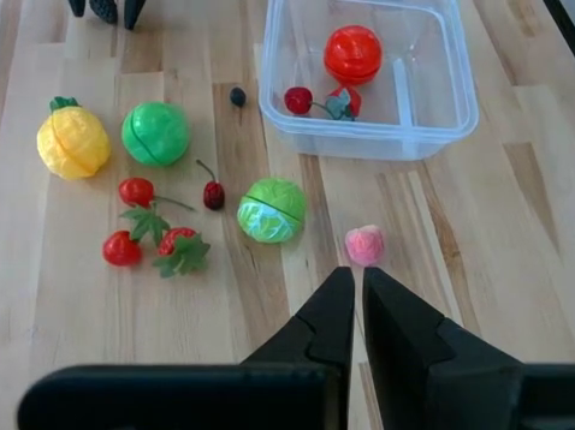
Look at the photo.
Q: Which would need the smaller protective sleeve, the yellow fruit at (73, 139) or the round red fruit at (122, 251)?
A: the round red fruit
Q: Would the claim that the round red fruit at (122, 251) is smaller than the plain green ball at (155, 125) be incorrect for the real objects?
A: no
Q: If the photo were read like a map with north at the top, which of the plain green ball or the round red fruit at (122, 251) would be further north?
A: the plain green ball
